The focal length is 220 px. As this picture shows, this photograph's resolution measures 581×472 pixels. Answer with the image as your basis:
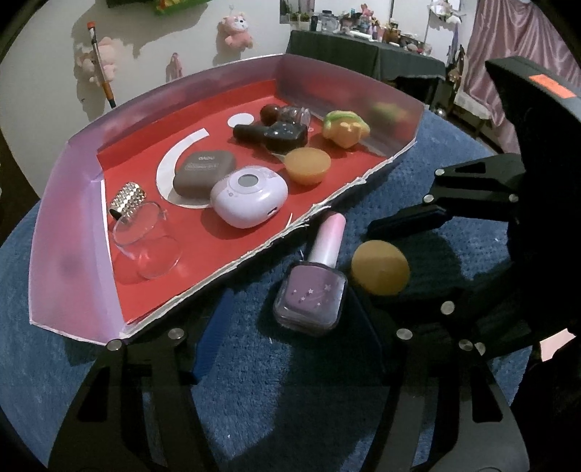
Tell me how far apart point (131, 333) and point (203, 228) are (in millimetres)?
93

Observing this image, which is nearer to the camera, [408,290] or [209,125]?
[408,290]

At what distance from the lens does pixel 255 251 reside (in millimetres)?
103

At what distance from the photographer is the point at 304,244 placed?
150mm

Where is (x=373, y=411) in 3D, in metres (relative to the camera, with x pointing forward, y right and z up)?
(0.088, 0.047, -0.100)

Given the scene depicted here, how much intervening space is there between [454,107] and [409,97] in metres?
2.974

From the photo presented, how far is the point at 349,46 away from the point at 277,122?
112.9 cm

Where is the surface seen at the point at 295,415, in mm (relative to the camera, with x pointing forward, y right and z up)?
(89, 4, -97)

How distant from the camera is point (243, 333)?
0.379ft

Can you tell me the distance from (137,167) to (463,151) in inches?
17.13

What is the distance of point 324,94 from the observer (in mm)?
249

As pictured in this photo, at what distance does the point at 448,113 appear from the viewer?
2033 millimetres

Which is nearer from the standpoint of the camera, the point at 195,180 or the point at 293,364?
the point at 293,364

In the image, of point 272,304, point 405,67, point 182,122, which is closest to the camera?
point 272,304

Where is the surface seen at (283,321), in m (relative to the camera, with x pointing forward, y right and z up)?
(0.109, -0.003, -0.046)

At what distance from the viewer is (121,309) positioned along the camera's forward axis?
11.4cm

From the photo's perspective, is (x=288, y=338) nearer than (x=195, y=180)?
Yes

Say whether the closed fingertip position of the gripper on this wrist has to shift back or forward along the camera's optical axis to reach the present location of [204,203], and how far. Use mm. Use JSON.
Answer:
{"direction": "forward", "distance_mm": 38}

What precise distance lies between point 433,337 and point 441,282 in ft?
0.140

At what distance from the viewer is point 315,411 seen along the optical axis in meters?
0.090

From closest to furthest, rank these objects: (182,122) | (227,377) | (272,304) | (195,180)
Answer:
(227,377) < (272,304) < (195,180) < (182,122)

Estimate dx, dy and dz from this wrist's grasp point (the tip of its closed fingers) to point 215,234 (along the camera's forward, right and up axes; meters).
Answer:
(0.021, -0.051, 0.033)

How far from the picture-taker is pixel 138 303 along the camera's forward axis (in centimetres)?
11.6

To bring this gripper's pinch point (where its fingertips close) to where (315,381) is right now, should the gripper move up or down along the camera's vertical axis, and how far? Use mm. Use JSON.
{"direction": "down", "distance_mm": 46}

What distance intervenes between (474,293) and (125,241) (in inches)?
7.60

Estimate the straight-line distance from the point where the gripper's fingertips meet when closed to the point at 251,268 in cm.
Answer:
2.7

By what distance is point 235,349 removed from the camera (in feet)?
0.360
